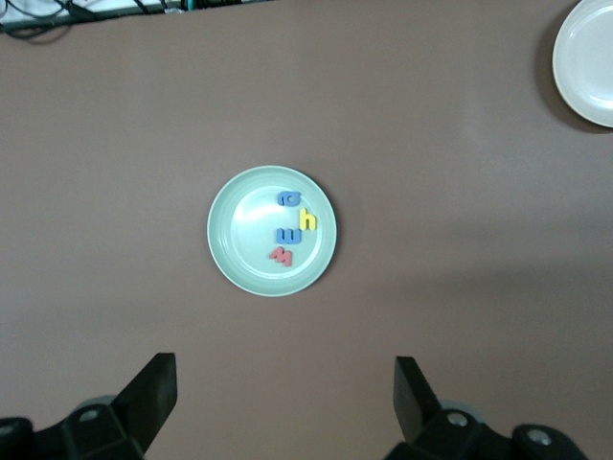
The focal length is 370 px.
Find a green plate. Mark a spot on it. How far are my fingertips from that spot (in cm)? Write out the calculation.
Where the fingertips would meet: at (286, 374), depth ≈ 16.4 cm
Green plate: at (262, 200), depth ≈ 58.7 cm
Forward = object depth − fingertip depth = 58.7 − 16.4 = 42.3 cm
Right of the fingertips ≈ -6.3 cm
Down from the fingertips ≈ -11.5 cm
Total distance = √(forward² + right² + down²) = √(42.3² + (-6.3)² + (-11.5)²) = 44.3 cm
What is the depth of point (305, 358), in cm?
60.2
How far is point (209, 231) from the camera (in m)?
0.575
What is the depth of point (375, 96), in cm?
56.5
